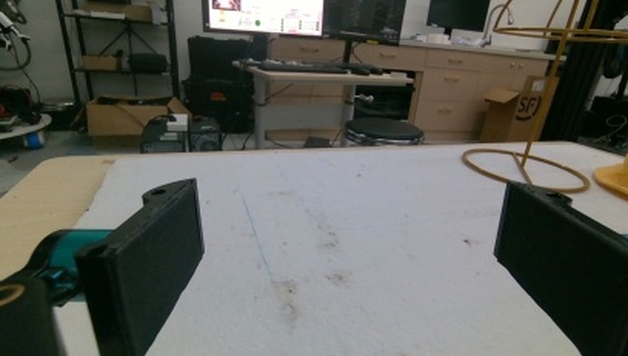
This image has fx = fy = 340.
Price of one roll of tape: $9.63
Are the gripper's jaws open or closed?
The jaws are wide open.
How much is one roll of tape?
$9.63
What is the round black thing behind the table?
It looks like the padded seat of a stool.
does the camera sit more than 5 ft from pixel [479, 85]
yes
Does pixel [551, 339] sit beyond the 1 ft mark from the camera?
no
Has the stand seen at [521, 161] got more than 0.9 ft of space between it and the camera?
yes
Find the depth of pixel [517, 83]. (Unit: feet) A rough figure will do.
10 ft
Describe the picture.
A gripper's two dark jaws are spread over a smudged white tabletop, with a gold wire frame on the right and a cluttered workroom with shelves, drawers and screens behind.
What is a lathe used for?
A lathe spins a workpiece so that a cutting tool can shape it.
